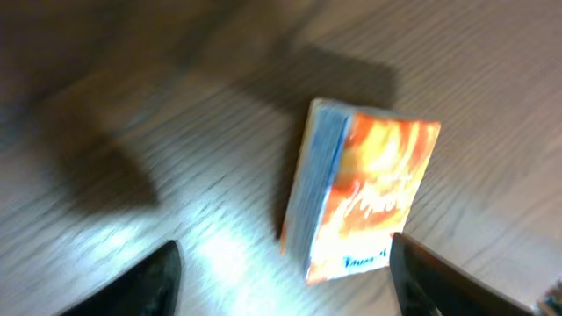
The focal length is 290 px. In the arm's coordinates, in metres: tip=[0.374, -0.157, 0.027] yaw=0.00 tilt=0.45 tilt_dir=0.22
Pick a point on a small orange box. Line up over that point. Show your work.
Small orange box: pixel (364, 190)
Spot straight below the gripper: (245, 214)
Error right in the picture ≈ 0.038 m
Error up in the picture ≈ 0.017 m
Picture right, in the arm's axes = (cos(yaw), sin(yaw)) = (cos(0.00), sin(0.00)) = (1.000, 0.000)
Picture up, in the arm's axes = (-sin(yaw), cos(yaw)) = (0.000, 1.000)
Move = error right * picture right + error up * picture up = 0.038 * (1.000, 0.000) + 0.017 * (0.000, 1.000) = (0.038, 0.017) m
Target = tip + move = (0.374, -0.157) + (0.038, 0.017) = (0.412, -0.140) m
Length of the move = sqrt(0.038^2 + 0.017^2) = 0.042 m
Lined up already (within 0.02 m)? 0.042 >= 0.02, so no
